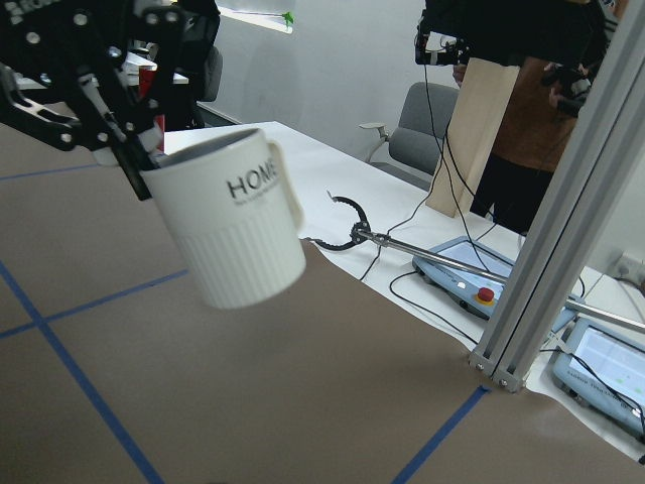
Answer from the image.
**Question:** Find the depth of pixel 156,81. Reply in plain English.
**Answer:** Looking through the camera, pixel 156,81 is about 290 mm away.

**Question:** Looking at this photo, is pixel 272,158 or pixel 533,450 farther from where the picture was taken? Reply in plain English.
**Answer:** In this photo, of pixel 272,158 and pixel 533,450, the more distant one is pixel 533,450.

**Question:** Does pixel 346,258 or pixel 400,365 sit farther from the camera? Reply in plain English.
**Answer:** Between pixel 346,258 and pixel 400,365, the one lying at greater depth is pixel 346,258.

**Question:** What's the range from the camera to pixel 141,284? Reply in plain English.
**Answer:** The distance from the camera to pixel 141,284 is 632 mm.

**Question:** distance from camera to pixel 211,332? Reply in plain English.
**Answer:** Measured from the camera, pixel 211,332 is 575 mm away.

